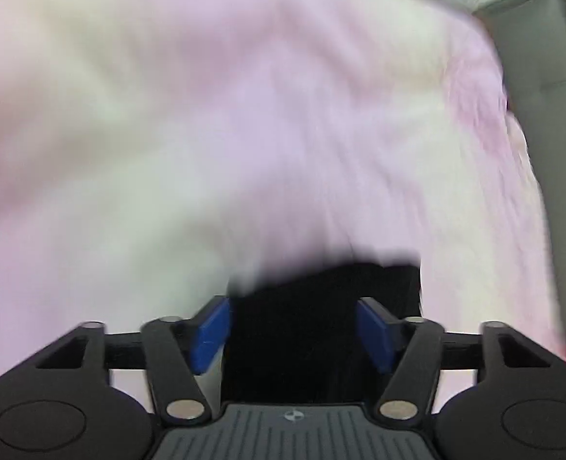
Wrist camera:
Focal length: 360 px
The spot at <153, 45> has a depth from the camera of 22.9 cm.
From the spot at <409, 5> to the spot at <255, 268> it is 46.2 cm.
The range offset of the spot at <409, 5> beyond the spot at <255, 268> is 16.7 cm.
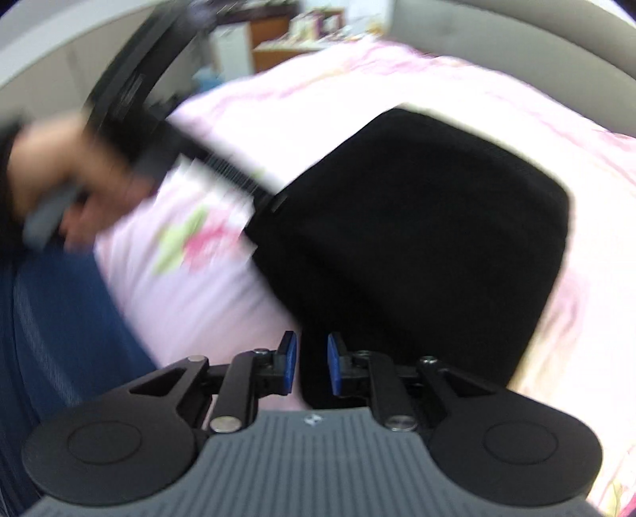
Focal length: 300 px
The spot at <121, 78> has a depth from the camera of 12.0 cm.
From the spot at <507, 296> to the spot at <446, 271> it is 5.1 cm.
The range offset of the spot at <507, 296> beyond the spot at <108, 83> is 6.3 cm.
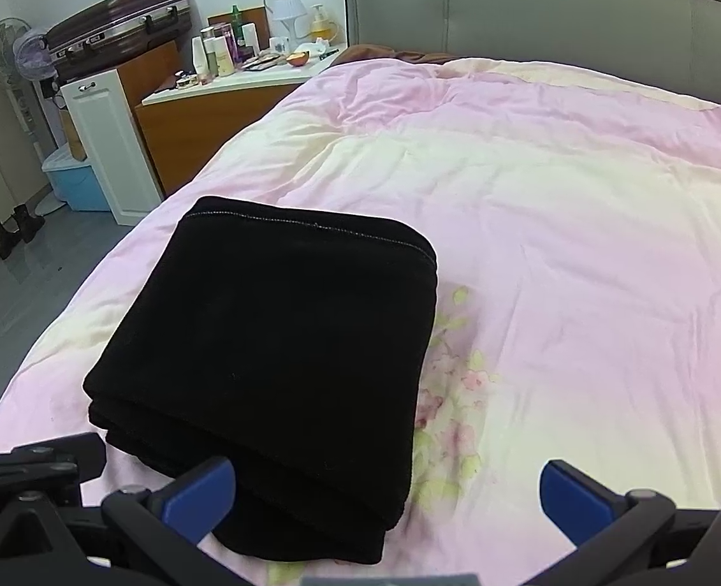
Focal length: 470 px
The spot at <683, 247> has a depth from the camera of 48.5 cm.
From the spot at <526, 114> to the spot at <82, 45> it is 156.2 cm.
